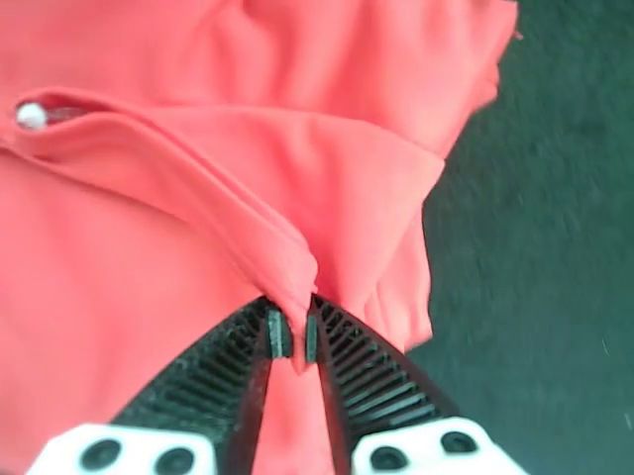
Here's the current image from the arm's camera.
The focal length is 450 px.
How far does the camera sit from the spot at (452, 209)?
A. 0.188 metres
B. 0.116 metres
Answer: A. 0.188 metres
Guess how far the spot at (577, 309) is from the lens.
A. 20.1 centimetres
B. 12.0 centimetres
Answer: A. 20.1 centimetres
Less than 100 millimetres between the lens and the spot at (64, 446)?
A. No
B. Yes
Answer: B. Yes
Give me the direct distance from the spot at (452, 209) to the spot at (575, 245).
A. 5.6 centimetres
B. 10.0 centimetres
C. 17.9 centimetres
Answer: A. 5.6 centimetres
